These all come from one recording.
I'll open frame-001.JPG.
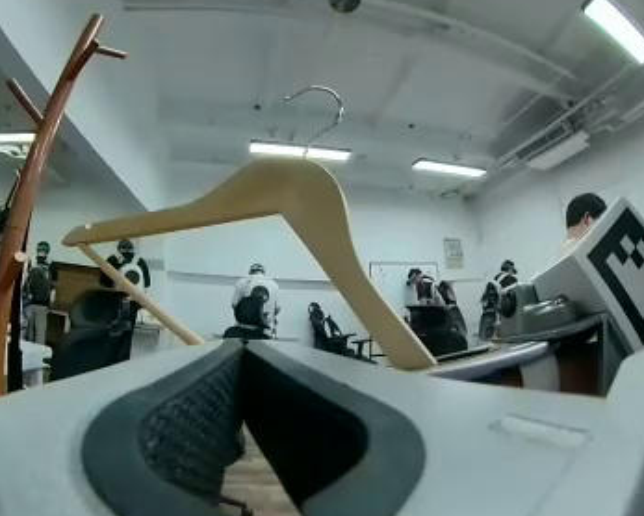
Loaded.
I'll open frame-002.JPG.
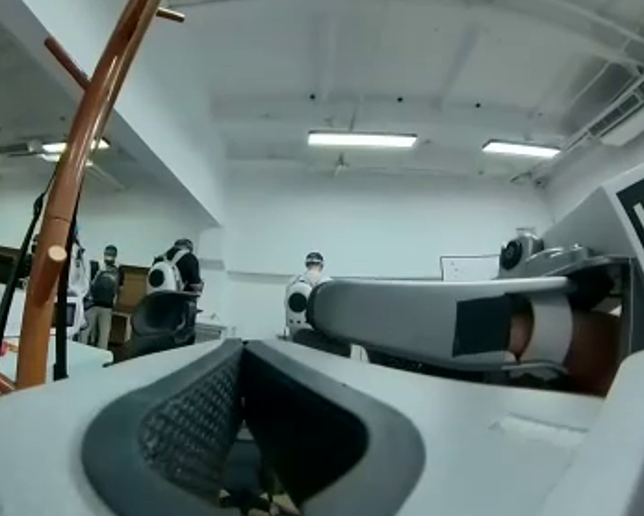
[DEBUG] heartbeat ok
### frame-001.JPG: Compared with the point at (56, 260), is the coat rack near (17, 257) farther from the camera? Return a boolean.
False

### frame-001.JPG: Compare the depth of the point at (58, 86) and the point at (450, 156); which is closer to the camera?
The point at (58, 86).

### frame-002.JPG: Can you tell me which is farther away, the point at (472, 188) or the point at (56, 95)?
The point at (472, 188).

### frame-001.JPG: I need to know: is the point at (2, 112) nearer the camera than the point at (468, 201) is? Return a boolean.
True

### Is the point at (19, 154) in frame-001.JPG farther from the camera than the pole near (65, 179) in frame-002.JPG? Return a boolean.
True

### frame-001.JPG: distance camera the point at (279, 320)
4.03 m.

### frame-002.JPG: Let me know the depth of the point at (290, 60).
2.40 m.

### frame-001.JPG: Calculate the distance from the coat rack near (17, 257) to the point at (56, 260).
4.74 m.

